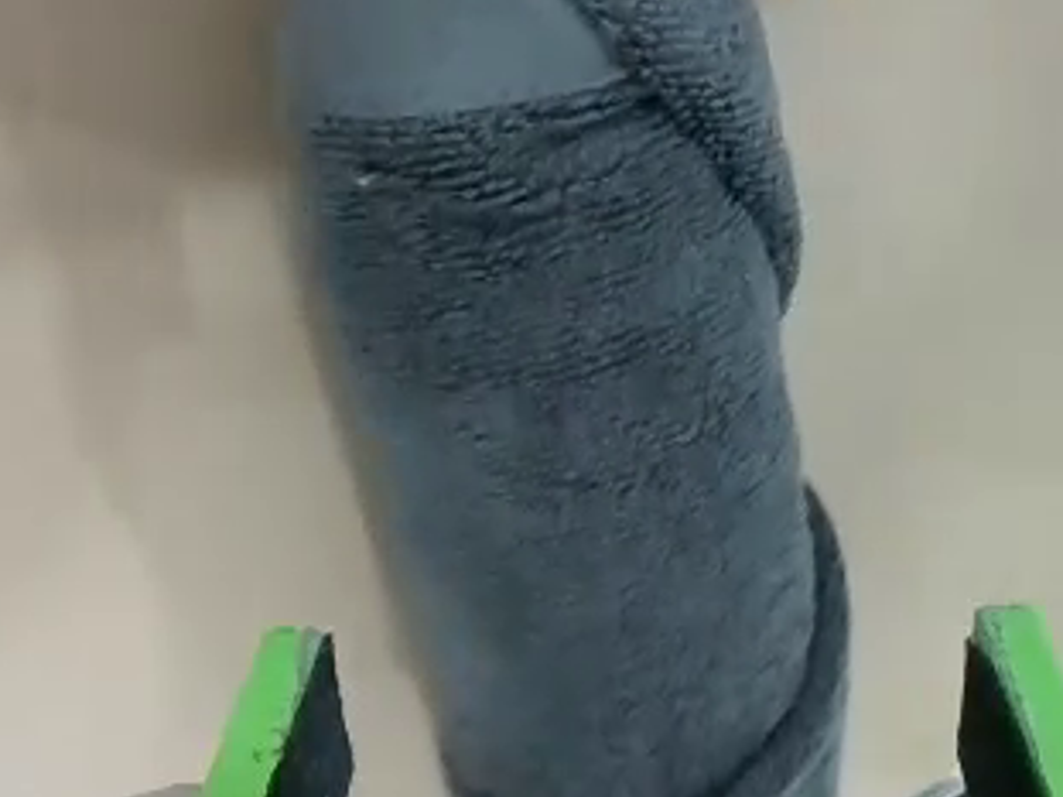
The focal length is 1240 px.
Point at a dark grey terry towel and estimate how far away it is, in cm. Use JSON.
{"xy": [524, 76], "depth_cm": 16.4}
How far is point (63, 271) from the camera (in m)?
0.203
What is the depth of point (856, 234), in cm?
28.6
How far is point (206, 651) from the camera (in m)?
0.228
